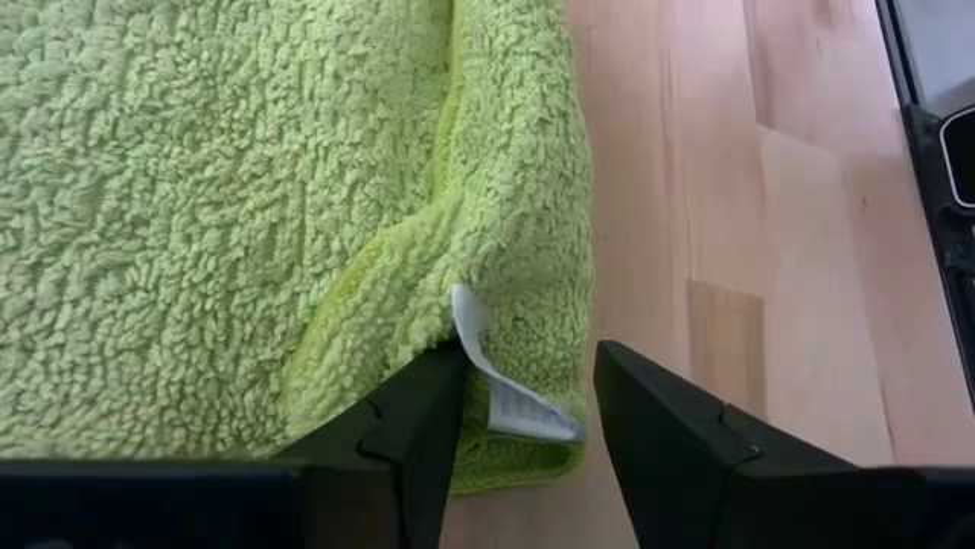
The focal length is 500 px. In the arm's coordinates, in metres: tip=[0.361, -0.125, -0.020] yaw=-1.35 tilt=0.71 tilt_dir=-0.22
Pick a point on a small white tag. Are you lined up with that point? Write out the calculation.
Small white tag: at (495, 374)
Going straight down, the gripper lands at: (536, 365)
Gap right in the picture ≈ -0.013 m
Gap up in the picture ≈ -0.002 m
Picture right, in the arm's axes = (cos(yaw), sin(yaw)) = (cos(-1.35), sin(-1.35)) = (0.219, -0.976)
Picture up, in the arm's axes = (-sin(yaw), cos(yaw)) = (0.976, 0.219)
Move = gap right * picture right + gap up * picture up = -0.013 * (0.219, -0.976) + (-0.002) * (0.976, 0.219) = (-0.005, 0.012) m
Goal = tip + move = (0.361, -0.125) + (-0.005, 0.012) = (0.356, -0.113) m
Length of the move = sqrt((-0.005)^2 + 0.012^2) = 0.013 m
Lined up (within 0.02 m)? 0.013 < 0.02, so yes
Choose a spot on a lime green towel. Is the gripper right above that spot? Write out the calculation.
Lime green towel: at (230, 215)
Going straight down, the gripper lands at: (536, 365)
Gap right in the picture ≈ -0.066 m
Gap up in the picture ≈ 0.029 m
Picture right, in the arm's axes = (cos(yaw), sin(yaw)) = (cos(-1.35), sin(-1.35)) = (0.219, -0.976)
Picture up, in the arm's axes = (-sin(yaw), cos(yaw)) = (0.976, 0.219)
Move = gap right * picture right + gap up * picture up = -0.066 * (0.219, -0.976) + 0.029 * (0.976, 0.219) = (0.014, 0.071) m
Goal = tip + move = (0.361, -0.125) + (0.014, 0.071) = (0.375, -0.054) m
Length of the move = sqrt(0.014^2 + 0.071^2) = 0.072 m
Lined up (within 0.02 m)? 0.072 >= 0.02, so no
